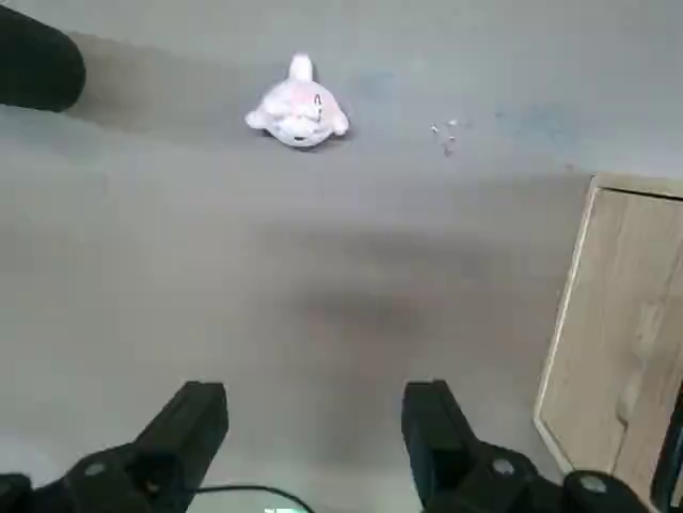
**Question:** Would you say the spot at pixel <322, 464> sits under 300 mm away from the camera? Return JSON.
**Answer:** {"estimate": false}

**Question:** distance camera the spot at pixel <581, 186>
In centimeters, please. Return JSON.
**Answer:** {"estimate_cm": 49.3}

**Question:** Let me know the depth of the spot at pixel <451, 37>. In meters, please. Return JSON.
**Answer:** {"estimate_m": 0.462}

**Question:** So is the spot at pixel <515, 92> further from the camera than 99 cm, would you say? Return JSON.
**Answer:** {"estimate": false}

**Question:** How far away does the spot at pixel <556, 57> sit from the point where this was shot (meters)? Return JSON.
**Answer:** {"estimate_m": 0.462}

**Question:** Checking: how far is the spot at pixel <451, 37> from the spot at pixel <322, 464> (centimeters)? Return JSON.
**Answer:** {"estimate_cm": 58.2}

